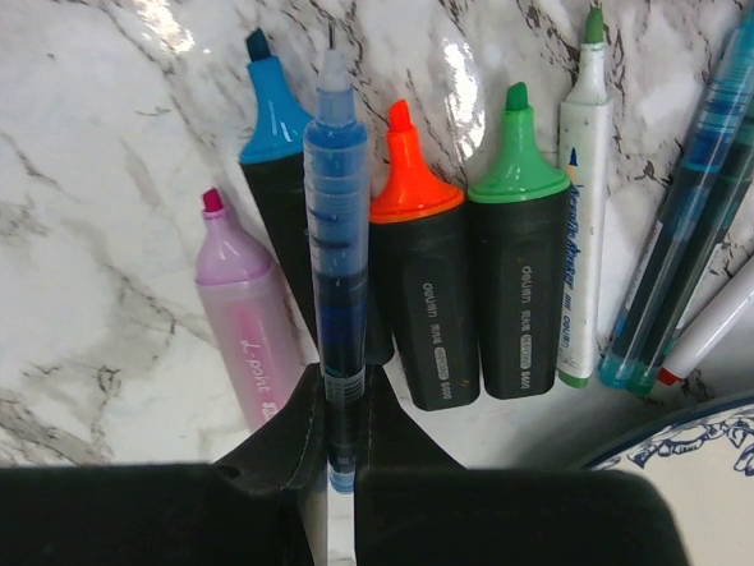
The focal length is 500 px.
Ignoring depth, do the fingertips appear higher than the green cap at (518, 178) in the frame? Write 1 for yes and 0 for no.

0

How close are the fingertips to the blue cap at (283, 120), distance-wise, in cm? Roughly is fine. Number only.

7

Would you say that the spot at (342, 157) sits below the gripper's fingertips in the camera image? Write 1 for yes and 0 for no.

0

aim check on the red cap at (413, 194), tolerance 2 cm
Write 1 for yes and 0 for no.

0

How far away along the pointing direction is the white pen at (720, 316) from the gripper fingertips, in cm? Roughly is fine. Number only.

2

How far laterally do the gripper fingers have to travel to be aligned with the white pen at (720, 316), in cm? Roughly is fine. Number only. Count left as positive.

-12

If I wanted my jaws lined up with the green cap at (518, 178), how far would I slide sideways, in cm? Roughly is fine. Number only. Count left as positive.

-4

